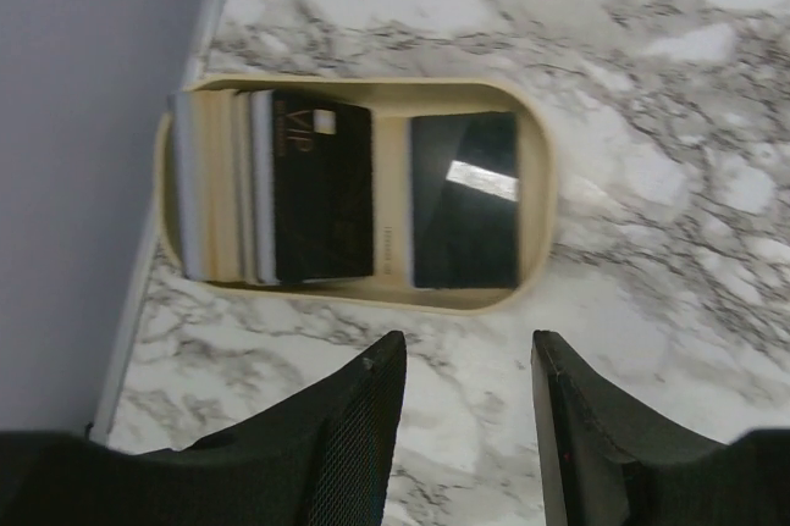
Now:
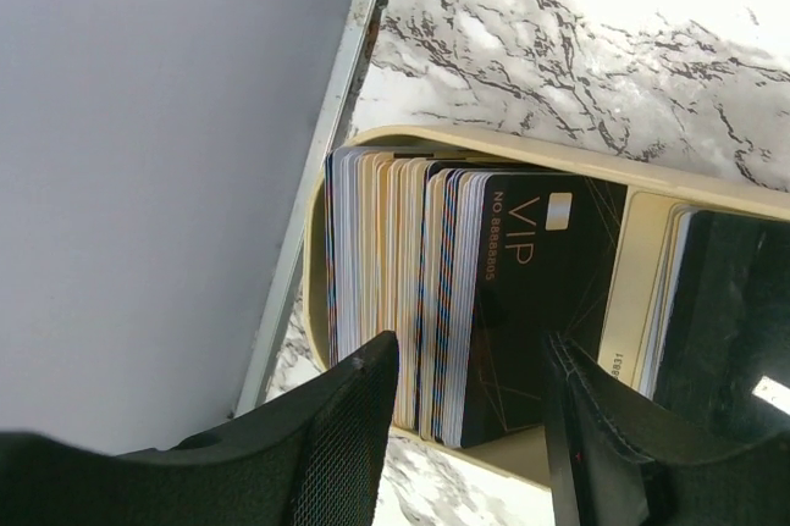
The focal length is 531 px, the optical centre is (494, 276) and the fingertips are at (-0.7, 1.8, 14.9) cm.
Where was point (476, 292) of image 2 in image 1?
[273, 169]
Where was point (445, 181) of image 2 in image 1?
[245, 99]
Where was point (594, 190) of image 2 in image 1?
[349, 113]
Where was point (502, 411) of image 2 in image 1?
[304, 259]
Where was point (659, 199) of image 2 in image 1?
[394, 120]
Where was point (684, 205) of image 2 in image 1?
[406, 119]
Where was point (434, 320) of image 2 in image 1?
[247, 190]
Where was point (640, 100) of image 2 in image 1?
[373, 67]
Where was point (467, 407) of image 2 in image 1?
[275, 249]
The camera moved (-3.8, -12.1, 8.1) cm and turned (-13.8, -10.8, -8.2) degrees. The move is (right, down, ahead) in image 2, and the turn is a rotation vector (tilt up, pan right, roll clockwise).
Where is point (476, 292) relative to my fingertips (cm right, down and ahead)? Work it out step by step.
Match in image 1: (273, 169)
Lens distortion: small
With the camera's turn undone = (273, 169) rotated by (13.8, 10.8, 8.2) degrees = (396, 12)
Parallax in y = 12 - 292 = -280 px
Pixels from centre = 12 - 276 = -264 px
Depth = (focal length × move down - pixels from centre × move ahead) / parallax = (531 × (-12.1) - (-264) × 8.1) / (-280) = (-6425.1 - (-2138.4)) / (-280) = -4286.7 / (-280) = 15.3 cm
Right of the camera = (x - centre x) × depth / focal length = (476 - 494) × 15.3 / 531 = -0.5 cm
Down from the camera = (y - centre y) × depth / focal length = (292 - 276) × 15.3 / 531 = 0.5 cm
Offset = (right, down, depth) - fingertips = (-0.5, 0.5, 15.3) - (-0.7, 1.8, 14.9) = (0.2, -1.3, 0.4) cm
Between the fingers? maybe
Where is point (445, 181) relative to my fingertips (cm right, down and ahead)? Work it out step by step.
Match in image 1: (245, 99)
Lens distortion: small
With the camera's turn undone = (245, 99) rotated by (13.8, 10.8, 8.2) degrees = (374, -71)
Parallax in y = -71 - 181 = -252 px
Pixels from centre = -71 - 276 = -347 px
Depth = (focal length × move down - pixels from centre × move ahead) / parallax = (531 × (-12.1) - (-347) × 8.1) / (-252) = (-6425.1 - (-2810.7)) / (-252) = -3614.4 / (-252) = 14.3 cm
Right of the camera = (x - centre x) × depth / focal length = (445 - 494) × 14.3 / 531 = -1.3 cm
Down from the camera = (y - centre y) × depth / focal length = (181 - 276) × 14.3 / 531 = -2.6 cm
Offset = (right, down, depth) - fingertips = (-1.3, -2.6, 14.3) - (-0.7, 1.8, 14.9) = (-0.6, -4.4, -0.6) cm
Between the fingers? no
